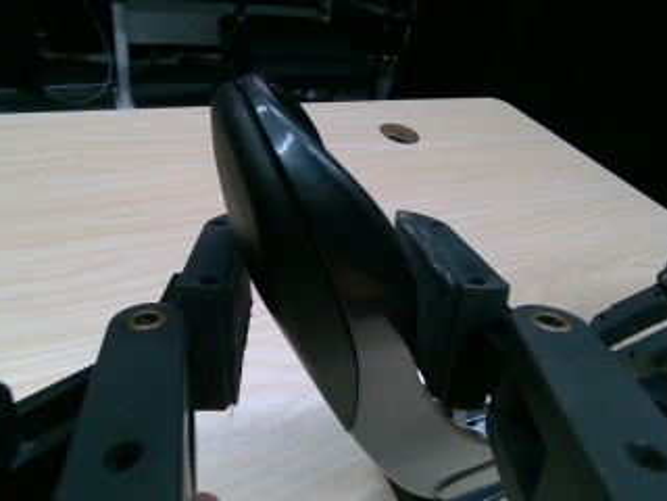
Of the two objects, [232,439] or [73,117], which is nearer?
[232,439]

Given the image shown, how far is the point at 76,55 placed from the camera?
169.4cm

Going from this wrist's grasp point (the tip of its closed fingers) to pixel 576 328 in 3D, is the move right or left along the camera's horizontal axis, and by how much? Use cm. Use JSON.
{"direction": "right", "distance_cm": 3.9}

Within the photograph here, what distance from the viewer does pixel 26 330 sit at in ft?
0.82

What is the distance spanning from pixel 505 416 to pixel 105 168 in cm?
38.9

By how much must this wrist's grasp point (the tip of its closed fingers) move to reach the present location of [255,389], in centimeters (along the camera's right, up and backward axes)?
(-4.6, -7.6, -15.2)

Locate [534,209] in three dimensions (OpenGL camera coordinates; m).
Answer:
(0.211, 0.043, -0.498)

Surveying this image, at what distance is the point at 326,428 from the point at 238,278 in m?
0.20

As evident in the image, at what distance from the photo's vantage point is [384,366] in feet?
0.29

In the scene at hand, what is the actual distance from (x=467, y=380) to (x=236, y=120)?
6.4cm

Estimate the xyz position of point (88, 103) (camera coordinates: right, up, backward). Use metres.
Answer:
(-0.896, 0.539, -1.564)

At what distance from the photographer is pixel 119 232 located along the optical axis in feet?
1.07

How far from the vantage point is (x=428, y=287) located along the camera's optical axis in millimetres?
92

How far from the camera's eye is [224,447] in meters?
0.24

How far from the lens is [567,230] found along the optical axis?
0.48 meters

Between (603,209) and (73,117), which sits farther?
(603,209)

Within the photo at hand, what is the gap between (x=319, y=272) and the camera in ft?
0.24

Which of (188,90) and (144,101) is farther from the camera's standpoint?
(188,90)

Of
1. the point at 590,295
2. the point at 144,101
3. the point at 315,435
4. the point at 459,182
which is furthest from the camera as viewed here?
the point at 144,101

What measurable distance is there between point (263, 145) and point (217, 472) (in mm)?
210

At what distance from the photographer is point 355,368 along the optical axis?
0.09 m

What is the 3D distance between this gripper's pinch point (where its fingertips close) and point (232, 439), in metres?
0.17

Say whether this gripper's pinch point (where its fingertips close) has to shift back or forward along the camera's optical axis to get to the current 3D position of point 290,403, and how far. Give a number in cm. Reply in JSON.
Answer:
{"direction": "forward", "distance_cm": 15.1}

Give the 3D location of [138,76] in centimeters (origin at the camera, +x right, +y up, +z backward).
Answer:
(-80.5, 72.0, -178.6)

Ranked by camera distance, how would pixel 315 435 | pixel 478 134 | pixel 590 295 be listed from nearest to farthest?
pixel 315 435 → pixel 590 295 → pixel 478 134

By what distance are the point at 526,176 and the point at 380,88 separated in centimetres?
112.2
